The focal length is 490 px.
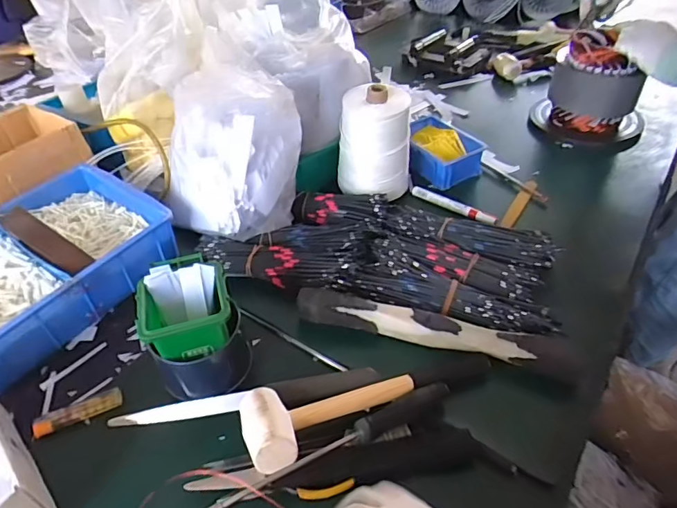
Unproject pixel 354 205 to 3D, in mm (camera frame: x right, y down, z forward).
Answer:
(24, -73, 730)

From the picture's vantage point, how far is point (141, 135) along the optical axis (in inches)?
30.63

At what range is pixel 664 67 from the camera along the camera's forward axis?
0.815 metres

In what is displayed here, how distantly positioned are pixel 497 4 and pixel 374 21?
382mm

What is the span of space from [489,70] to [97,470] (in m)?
1.130

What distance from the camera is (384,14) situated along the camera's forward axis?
1.524 meters

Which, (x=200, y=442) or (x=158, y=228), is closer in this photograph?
(x=200, y=442)

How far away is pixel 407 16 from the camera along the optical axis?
1.666m

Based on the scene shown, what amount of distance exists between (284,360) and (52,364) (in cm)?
27.6

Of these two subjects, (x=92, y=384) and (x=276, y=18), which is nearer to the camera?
(x=92, y=384)

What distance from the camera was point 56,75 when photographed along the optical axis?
1191mm

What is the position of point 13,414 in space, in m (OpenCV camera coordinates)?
(-0.350, 0.173, 0.529)

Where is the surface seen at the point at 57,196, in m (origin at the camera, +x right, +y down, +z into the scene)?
(-0.406, -0.084, 0.710)

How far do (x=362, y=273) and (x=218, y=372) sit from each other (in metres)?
0.219

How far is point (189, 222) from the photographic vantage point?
0.701 meters

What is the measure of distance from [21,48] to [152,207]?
1098mm

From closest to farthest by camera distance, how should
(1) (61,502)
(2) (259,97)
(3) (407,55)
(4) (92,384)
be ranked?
(1) (61,502)
(4) (92,384)
(2) (259,97)
(3) (407,55)

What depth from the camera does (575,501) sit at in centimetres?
85.5

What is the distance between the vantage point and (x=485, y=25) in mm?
1522

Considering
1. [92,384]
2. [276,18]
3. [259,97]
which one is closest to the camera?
[92,384]

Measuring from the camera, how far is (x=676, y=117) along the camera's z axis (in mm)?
971

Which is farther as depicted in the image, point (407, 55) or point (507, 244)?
point (407, 55)

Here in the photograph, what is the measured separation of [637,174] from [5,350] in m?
0.945
